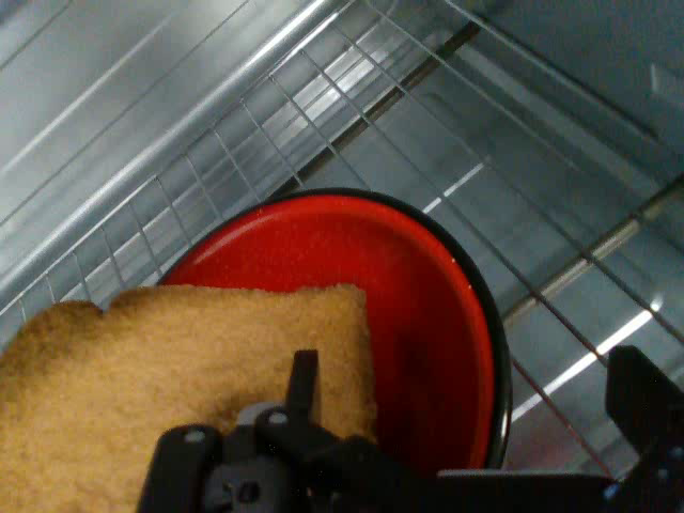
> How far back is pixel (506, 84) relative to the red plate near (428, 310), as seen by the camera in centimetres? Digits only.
11.0
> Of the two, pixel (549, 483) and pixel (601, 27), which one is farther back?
pixel (601, 27)
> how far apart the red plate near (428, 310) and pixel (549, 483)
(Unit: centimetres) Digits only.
11.0
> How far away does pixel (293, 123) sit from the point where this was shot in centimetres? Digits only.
37.9
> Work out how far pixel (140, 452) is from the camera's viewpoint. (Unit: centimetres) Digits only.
21.2
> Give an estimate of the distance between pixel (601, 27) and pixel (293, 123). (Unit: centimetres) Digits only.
19.5
